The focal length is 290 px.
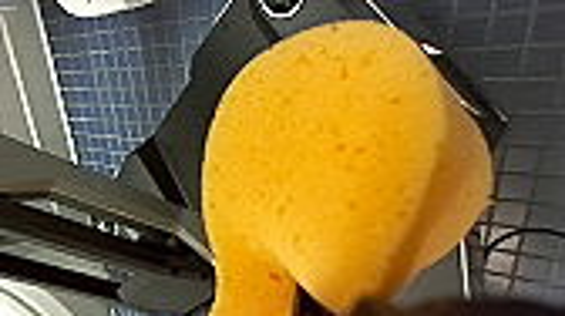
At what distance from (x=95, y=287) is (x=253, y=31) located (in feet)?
1.12

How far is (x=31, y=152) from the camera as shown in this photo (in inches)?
9.77

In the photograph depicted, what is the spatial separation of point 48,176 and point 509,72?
2.059 ft

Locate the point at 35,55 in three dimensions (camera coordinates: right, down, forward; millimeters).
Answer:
(-797, -351, 972)

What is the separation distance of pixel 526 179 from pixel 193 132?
0.57 m

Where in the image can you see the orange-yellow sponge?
(337,169)

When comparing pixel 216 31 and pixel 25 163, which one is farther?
pixel 216 31

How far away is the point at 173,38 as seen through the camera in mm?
752

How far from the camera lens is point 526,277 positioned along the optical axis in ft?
1.75

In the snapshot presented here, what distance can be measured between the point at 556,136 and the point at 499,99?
0.340 feet

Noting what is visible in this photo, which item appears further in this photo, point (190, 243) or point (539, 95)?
point (539, 95)

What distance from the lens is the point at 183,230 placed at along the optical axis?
0.972 ft

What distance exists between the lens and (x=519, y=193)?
0.51 metres

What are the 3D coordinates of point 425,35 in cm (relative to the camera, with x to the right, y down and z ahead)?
(17.0, -14.1, 32.9)

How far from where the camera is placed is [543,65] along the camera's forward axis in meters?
0.45

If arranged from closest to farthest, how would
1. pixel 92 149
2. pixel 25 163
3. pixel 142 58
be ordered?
pixel 25 163 < pixel 142 58 < pixel 92 149

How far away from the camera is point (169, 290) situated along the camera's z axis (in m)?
0.31

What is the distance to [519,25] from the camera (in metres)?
0.45
